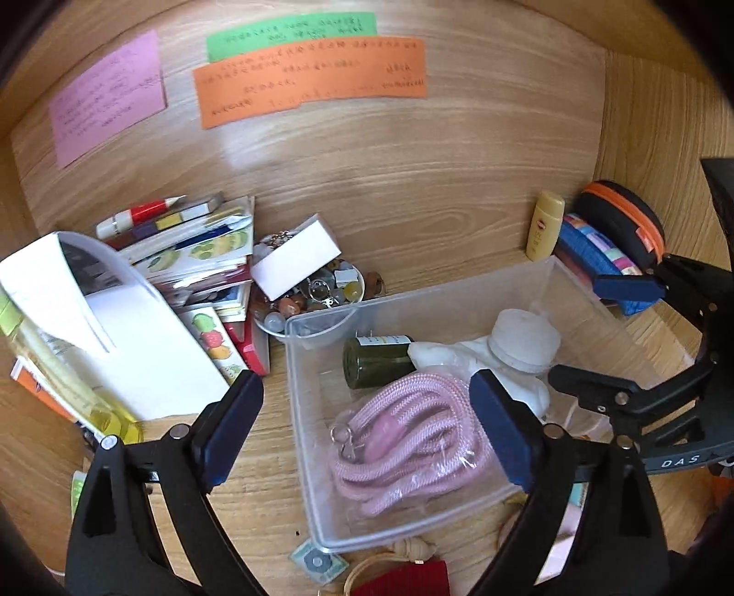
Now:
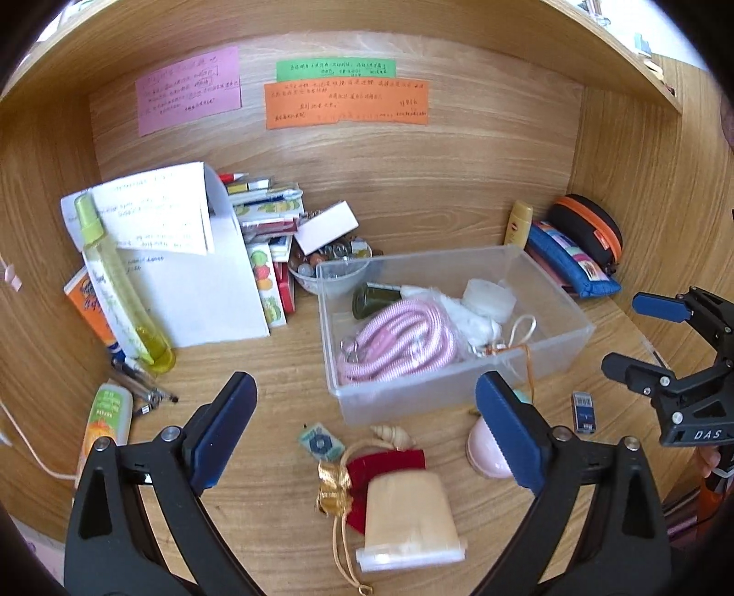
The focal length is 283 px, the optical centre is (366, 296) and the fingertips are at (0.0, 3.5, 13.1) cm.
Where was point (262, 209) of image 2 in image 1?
[196, 252]
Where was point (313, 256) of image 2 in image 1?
[282, 302]
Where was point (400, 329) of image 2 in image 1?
[411, 417]
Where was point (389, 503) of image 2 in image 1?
out of view
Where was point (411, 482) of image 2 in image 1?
out of view
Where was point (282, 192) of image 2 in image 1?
[225, 219]
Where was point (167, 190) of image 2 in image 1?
[37, 280]
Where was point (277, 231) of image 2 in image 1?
[220, 283]
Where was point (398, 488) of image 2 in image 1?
out of view
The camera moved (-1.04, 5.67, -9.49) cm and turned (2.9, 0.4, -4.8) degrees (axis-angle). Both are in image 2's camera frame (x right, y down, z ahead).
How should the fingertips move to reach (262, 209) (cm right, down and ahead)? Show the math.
Same point in image 1: (196, 252)
Lens distortion: too large to triangulate
Depth by eye ≈ 26.2 cm
Right of the camera ≈ -10.5 cm
Down from the camera ≈ -8.8 cm
Offset = (right, down, depth) - fingertips = (-10.5, -8.8, 26.2) - (0.0, 3.5, 13.1) = (-10.5, -12.3, 13.1) cm
Would the fingertips close on that exact spot? no
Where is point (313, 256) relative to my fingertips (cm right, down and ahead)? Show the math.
Same point in image 1: (282, 302)
Lens distortion: small
Without the rotation = (282, 302) rotated by (-2.9, -0.4, 4.8) degrees = (279, 309)
Shift in y = 309 - 256 = 53 px
Pixels from centre = 309 - 296 = 13 px
Depth = (focal length · move down - pixels from centre · move ahead) / shift = (283 · 5.67 - 13 · (-9.49)) / 53 = (1604.61 - (-123.37)) / 53 = 1727.98 / 53 = 32.6 cm
Right of the camera ≈ -6.3 cm
Down from the camera ≈ -4.7 cm
Offset = (right, down, depth) - fingertips = (-6.3, -4.7, 32.6) - (0.0, 3.5, 13.1) = (-6.3, -8.2, 19.5) cm
Would the fingertips close on that exact spot? no
